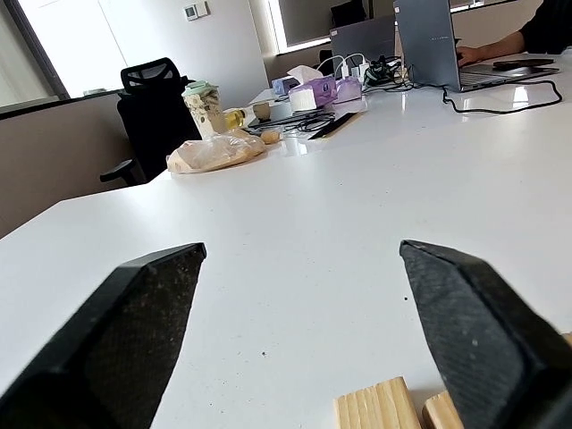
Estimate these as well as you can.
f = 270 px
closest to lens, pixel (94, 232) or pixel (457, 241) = Pixel (457, 241)
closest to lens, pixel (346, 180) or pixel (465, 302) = Pixel (465, 302)
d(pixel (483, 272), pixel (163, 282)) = 8.0 cm
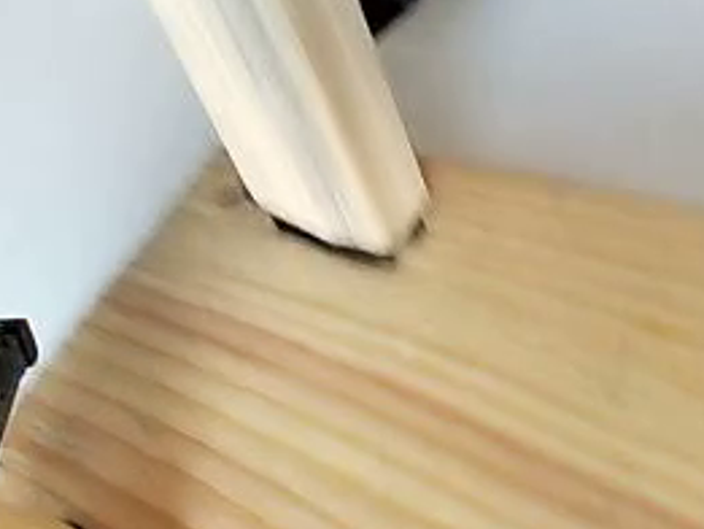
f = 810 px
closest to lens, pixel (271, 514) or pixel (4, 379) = Pixel (4, 379)
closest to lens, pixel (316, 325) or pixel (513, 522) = Pixel (513, 522)
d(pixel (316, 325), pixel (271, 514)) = 4.2 cm
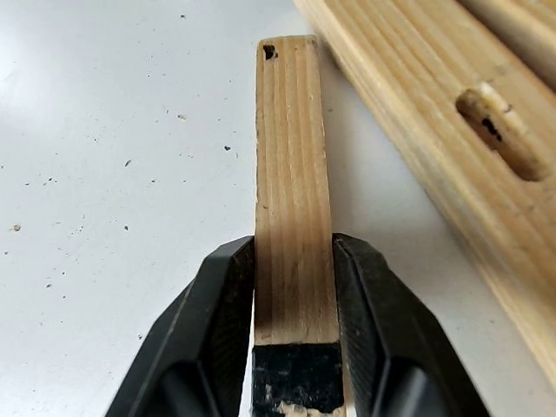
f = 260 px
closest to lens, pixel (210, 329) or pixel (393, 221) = Pixel (210, 329)
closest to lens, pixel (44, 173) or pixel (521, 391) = Pixel (521, 391)
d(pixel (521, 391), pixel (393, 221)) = 6.9 cm
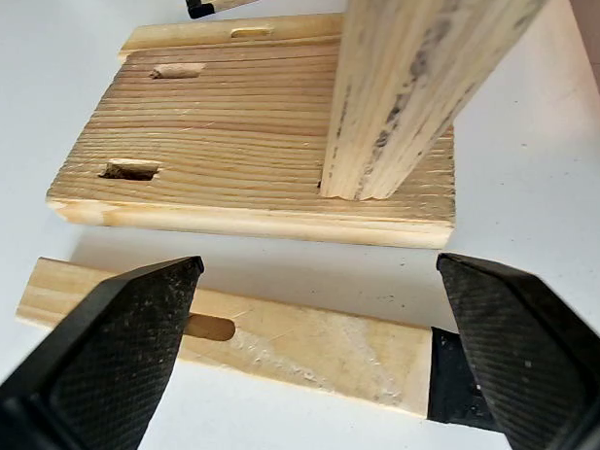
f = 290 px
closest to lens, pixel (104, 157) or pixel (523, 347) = Pixel (523, 347)
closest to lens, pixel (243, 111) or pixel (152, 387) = Pixel (152, 387)
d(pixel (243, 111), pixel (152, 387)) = 16.4 cm
